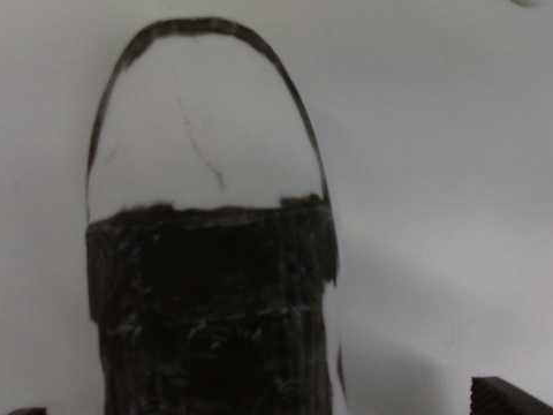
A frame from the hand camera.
Between the shoe at (206, 173) and the spot at (82, 31), the one that comes first in depth is the shoe at (206, 173).
Measured from the camera, the spot at (425, 80) is 0.13 m away.
Along the camera's viewing axis, the spot at (95, 175) is 0.11 m out.
The spot at (82, 31) lies at a distance from the shoe at (206, 173) of about 0.06 m.
The z-distance from the camera to the spot at (288, 175) is 0.10 m.
